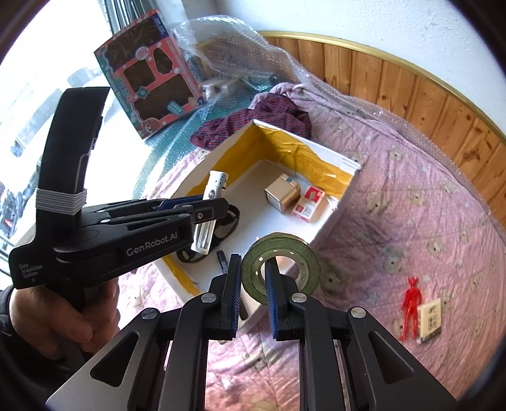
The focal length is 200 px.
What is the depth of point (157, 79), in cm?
53.3
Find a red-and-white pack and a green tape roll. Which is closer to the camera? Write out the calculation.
Red-and-white pack: at (306, 207), depth ≈ 35.6 cm
Green tape roll: at (274, 244), depth ≈ 11.2 cm
Comparison: 11.2 < 35.6
Closer: green tape roll
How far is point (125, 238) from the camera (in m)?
0.075
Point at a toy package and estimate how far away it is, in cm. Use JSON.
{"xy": [143, 64], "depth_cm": 47.9}
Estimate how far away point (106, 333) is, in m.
0.093
